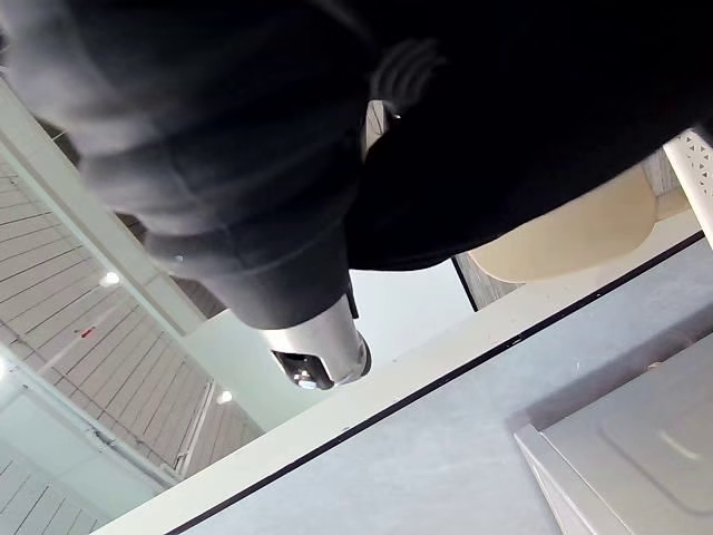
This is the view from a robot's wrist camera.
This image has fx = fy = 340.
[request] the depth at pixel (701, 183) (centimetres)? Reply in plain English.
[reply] The range from the camera to pixel (701, 183) is 33.2 cm.
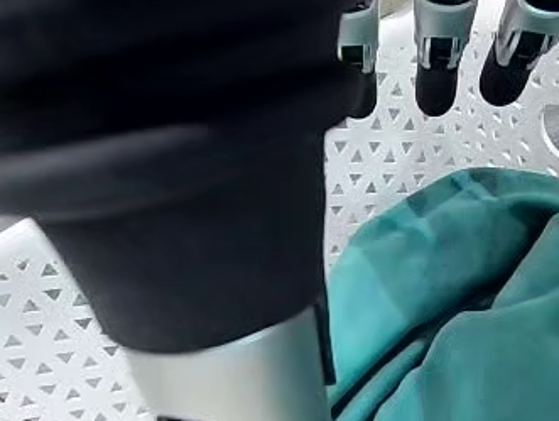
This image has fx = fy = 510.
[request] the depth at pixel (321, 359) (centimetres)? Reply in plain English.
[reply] The range from the camera to pixel (321, 359) is 6.7 cm.
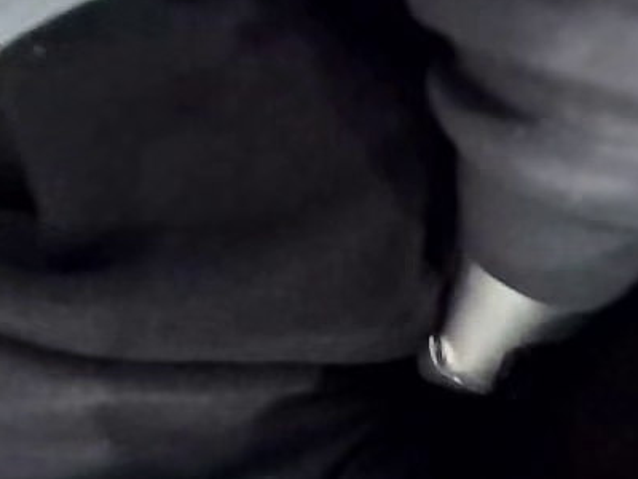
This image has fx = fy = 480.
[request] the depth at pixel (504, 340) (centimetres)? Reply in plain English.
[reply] The range from the camera to pixel (504, 340) is 6.8 cm.
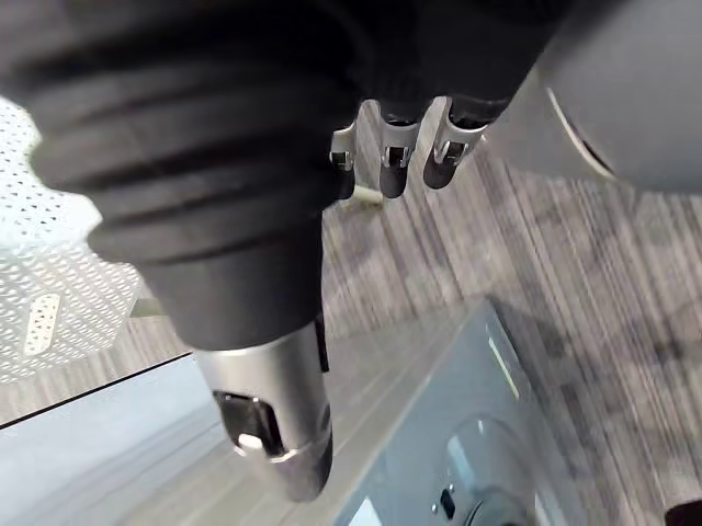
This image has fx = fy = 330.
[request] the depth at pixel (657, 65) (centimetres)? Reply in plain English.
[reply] The range from the camera to pixel (657, 65) is 9.8 cm.
